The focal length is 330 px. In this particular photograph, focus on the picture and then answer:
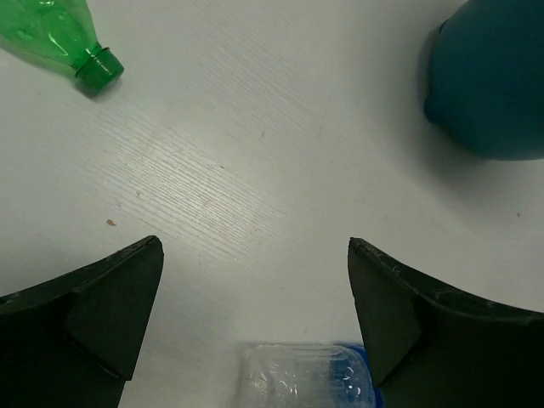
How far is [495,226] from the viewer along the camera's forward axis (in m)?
0.45

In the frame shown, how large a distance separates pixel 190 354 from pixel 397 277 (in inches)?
8.93

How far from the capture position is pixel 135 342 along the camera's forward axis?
120mm

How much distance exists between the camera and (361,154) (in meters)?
0.36

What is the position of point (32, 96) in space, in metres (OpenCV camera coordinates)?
(-0.169, -0.080, 0.239)

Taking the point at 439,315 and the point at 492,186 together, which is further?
the point at 492,186

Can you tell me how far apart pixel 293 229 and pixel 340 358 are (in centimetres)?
13.8

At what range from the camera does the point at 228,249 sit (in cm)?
29.1

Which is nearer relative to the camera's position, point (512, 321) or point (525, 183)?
point (512, 321)

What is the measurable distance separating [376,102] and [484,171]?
0.640ft

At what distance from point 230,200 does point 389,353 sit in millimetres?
214

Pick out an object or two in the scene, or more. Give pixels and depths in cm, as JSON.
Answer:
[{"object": "green bottle", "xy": [59, 34], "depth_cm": 22.7}]

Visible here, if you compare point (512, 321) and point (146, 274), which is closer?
point (512, 321)

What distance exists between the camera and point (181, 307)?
272mm

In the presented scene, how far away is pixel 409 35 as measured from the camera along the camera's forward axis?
1.310 feet

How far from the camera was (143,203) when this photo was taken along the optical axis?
265mm

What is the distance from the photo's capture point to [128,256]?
0.12 m

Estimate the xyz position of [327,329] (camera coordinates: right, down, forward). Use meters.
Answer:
(0.061, 0.120, 0.328)
